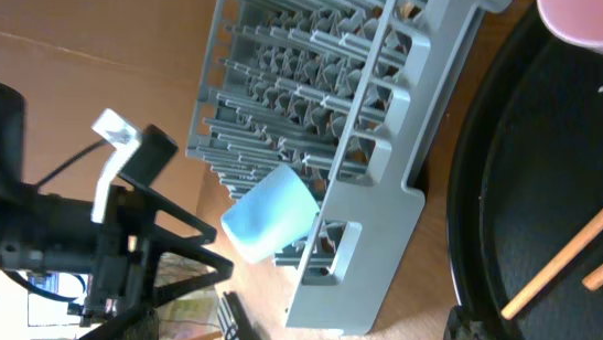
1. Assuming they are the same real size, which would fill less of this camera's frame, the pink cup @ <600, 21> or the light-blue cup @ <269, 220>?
the light-blue cup
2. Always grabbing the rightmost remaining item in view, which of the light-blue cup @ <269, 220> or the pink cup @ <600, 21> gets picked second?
the light-blue cup
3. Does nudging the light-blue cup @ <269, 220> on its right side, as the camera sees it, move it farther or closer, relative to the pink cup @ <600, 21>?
farther
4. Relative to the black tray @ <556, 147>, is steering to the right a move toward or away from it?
toward
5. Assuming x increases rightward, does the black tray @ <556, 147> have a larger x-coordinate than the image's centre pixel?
yes
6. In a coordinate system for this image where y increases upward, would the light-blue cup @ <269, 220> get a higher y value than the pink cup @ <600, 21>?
no
